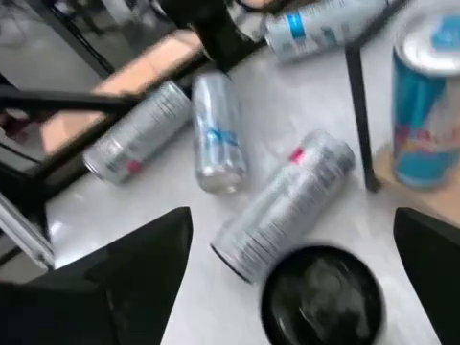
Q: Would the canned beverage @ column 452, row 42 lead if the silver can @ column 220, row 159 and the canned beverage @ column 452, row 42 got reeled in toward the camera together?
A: Yes.
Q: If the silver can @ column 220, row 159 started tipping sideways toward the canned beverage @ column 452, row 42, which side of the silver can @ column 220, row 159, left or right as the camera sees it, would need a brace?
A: Right.
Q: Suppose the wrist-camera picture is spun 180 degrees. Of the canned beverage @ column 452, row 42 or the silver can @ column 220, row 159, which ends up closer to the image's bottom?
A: The canned beverage.
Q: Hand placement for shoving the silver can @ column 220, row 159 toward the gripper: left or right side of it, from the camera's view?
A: Left.
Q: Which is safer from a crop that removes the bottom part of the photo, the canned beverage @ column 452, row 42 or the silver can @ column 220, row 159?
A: The canned beverage.
